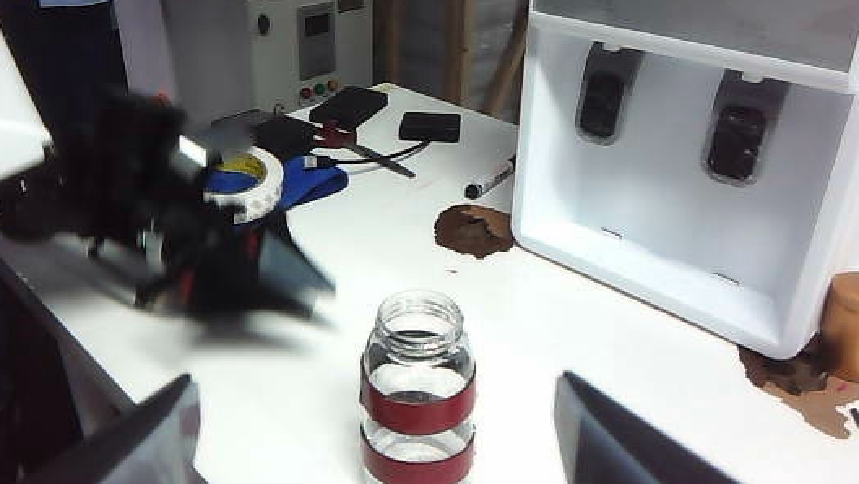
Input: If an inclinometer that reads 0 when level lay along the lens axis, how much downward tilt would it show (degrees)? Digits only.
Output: 32
